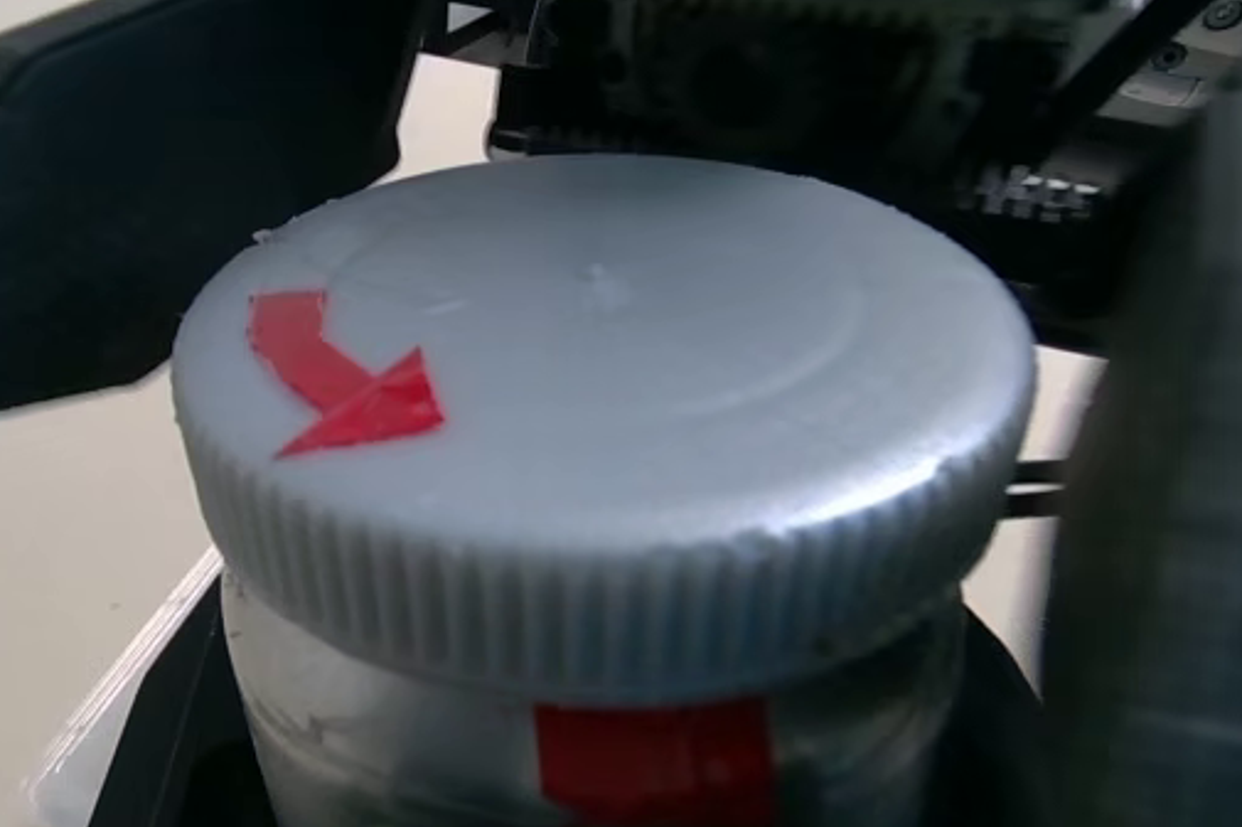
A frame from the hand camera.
(1) If a pointer moved straight across the picture from left to right, would it pass the curved red arrow before the grey cap at 559,429?
Solution: Yes
(2) Would sliding the grey cap at 559,429 a little rightward in the image bring it nearer to the curved red arrow?
Solution: No
